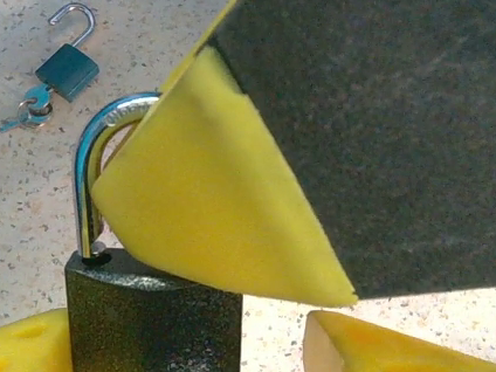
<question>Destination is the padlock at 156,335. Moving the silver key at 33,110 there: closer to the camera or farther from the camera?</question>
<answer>closer</answer>
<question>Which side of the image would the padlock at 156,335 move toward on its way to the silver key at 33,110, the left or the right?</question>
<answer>left</answer>
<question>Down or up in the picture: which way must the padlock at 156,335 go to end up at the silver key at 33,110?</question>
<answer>up</answer>
